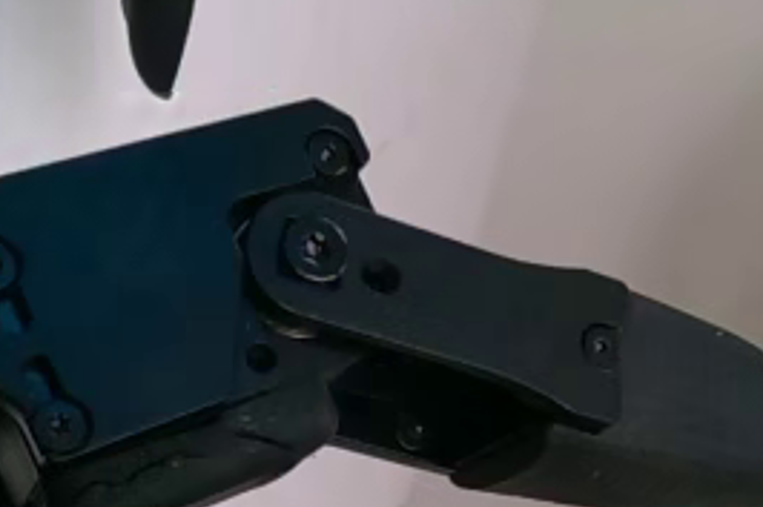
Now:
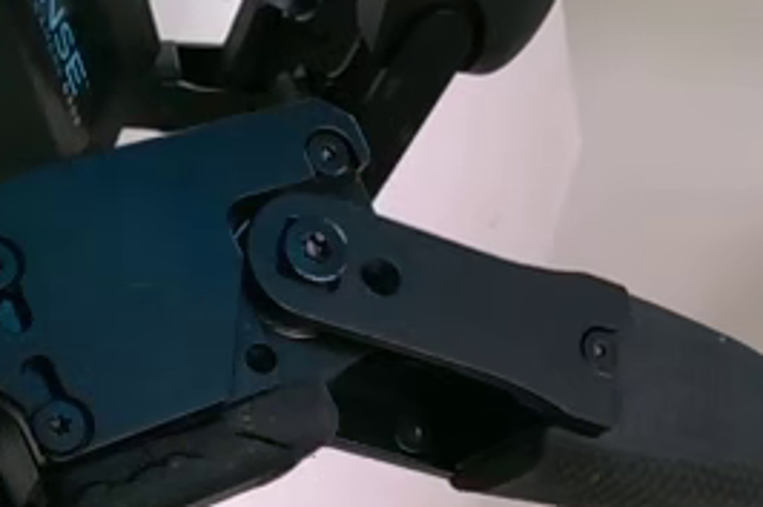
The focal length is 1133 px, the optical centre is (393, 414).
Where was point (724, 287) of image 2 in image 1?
[690, 145]
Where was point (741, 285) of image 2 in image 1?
[707, 142]
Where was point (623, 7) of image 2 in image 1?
out of view
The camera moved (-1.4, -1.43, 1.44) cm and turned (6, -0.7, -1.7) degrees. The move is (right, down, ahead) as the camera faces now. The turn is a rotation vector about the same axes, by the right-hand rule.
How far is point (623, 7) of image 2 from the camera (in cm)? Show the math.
In image 1: out of view, so can't triangulate
Depth ≈ 136.5 cm
